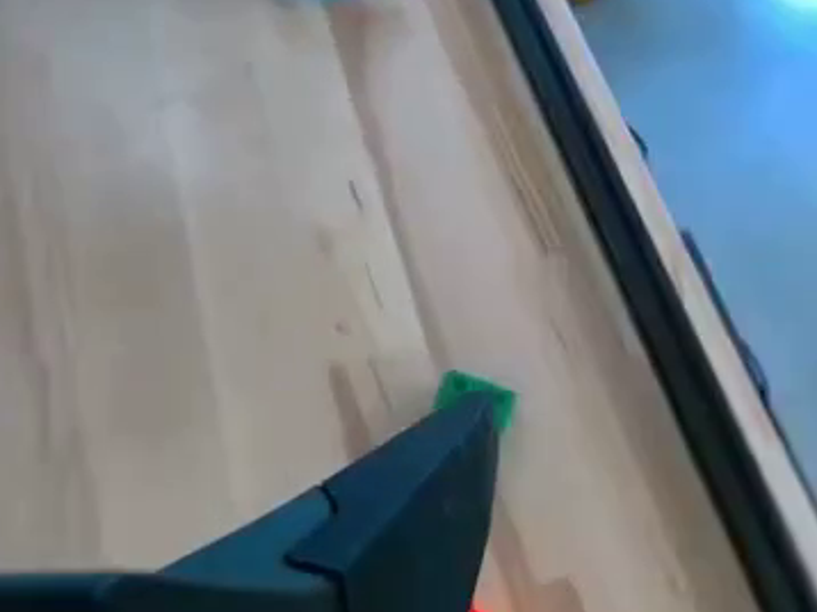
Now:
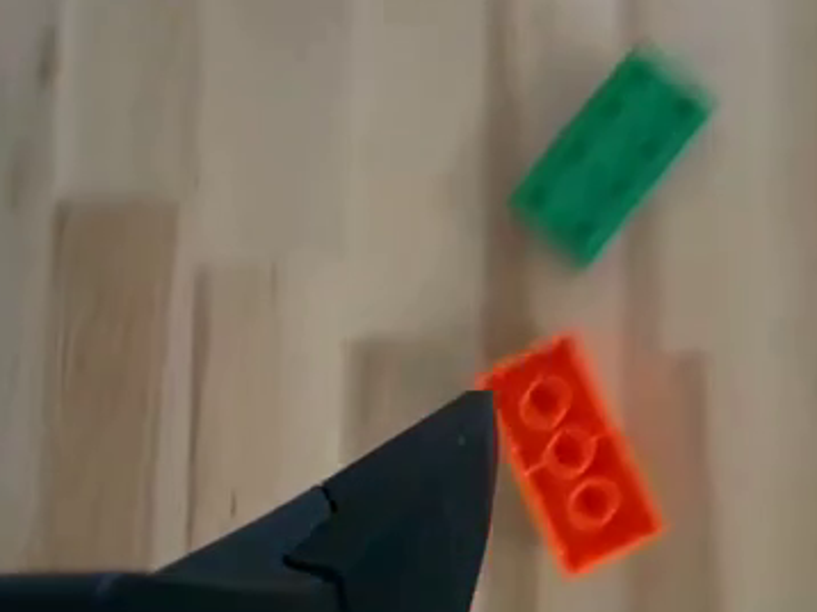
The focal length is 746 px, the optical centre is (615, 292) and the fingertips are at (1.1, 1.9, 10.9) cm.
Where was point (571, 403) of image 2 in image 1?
out of view
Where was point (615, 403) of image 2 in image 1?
out of view
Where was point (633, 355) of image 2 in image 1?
[516, 591]
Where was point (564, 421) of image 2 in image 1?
out of view
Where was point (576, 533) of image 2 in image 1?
out of view
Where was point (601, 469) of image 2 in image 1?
out of view
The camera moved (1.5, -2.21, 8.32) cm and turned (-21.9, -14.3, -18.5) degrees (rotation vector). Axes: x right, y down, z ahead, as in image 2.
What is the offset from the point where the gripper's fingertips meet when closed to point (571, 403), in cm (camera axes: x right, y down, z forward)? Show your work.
Same point in image 1: out of view, so can't triangulate
Estimated depth: about 21.2 cm
Right of the camera = (x - centre x) * depth / focal length = (571 - 615) * 21.2 / 746 = -1.3 cm
Down from the camera = (y - centre y) * depth / focal length = (403 - 292) * 21.2 / 746 = 3.2 cm
Offset = (right, down, depth) - fingertips = (-1.3, 3.2, 21.2) - (1.1, 1.9, 10.9) = (-2.4, 1.3, 10.3) cm
Between the fingers? no
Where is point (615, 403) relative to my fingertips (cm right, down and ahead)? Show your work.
Same point in image 1: out of view, so can't triangulate
Estimated depth: about 23.5 cm
Right of the camera = (x - centre x) * depth / focal length = (615 - 615) * 23.5 / 746 = 0.0 cm
Down from the camera = (y - centre y) * depth / focal length = (403 - 292) * 23.5 / 746 = 3.5 cm
Offset = (right, down, depth) - fingertips = (0.0, 3.5, 23.5) - (1.1, 1.9, 10.9) = (-1.1, 1.6, 12.6) cm
Between the fingers? no
